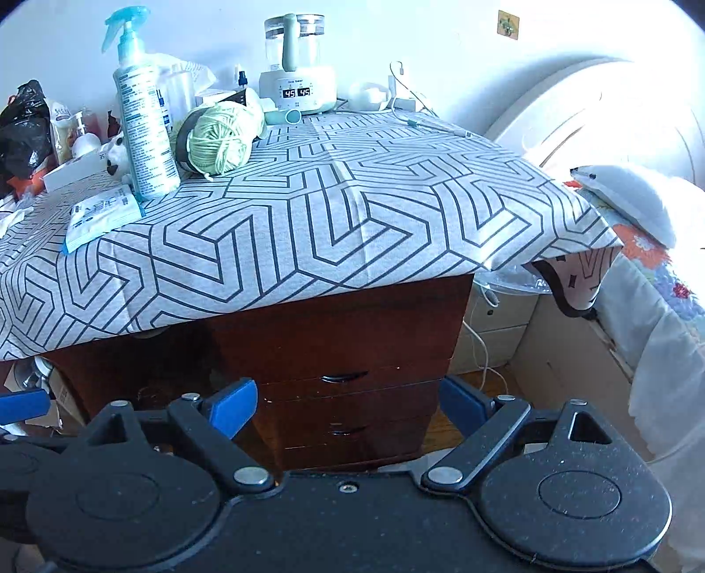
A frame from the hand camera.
Query: Report the depth difference of point <569, 365> with respect to point <438, 206>. Roughly is fine.
Result: About 46 cm.
Query: Estimate the camera's range to point <333, 454>. Roughly is fine.
Result: About 65 cm.
Query: Distance of point <551, 101> relative to point <569, 365>? Roughly is fine.
Result: About 74 cm.
Query: Depth check: is point <613, 237> in front of point <531, 139> from the camera's point of view? Return a boolean.
Result: True
Query: Estimate, in the real 3D scene, the distance from point <421, 81> to point <438, 206>. Roughly is fine.
Result: About 72 cm.
Query: So how far away from us is point <551, 101> in this picture? Roughly is fine.
Result: About 67 cm.
Query: distance from camera to point <421, 81>? Roughly is fine.
Result: About 71 cm.
